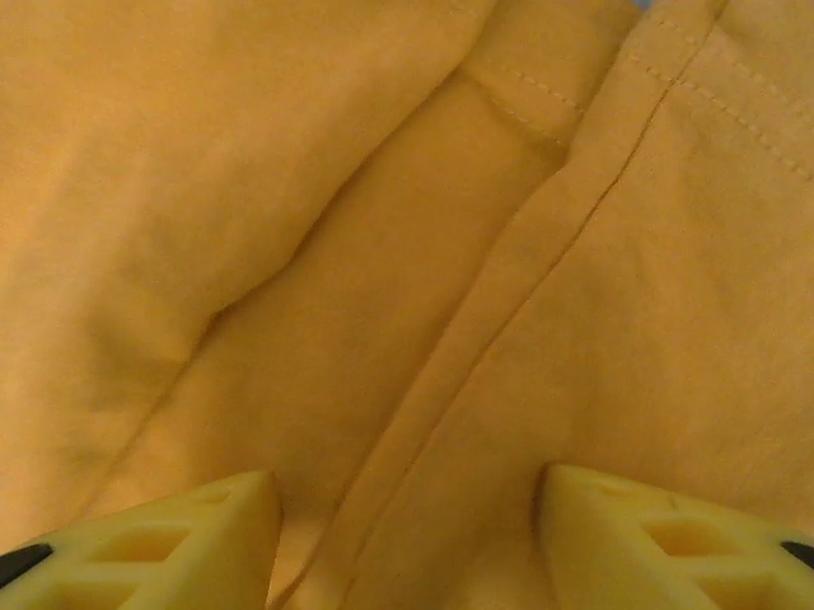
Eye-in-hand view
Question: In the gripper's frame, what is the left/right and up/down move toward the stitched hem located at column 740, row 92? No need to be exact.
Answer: 57 millimetres to the right / 69 millimetres up

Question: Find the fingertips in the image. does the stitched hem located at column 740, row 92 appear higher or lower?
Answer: higher

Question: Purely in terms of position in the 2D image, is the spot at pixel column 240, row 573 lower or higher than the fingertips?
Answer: lower

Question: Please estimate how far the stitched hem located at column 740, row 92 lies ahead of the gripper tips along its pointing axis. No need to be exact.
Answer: 24 millimetres

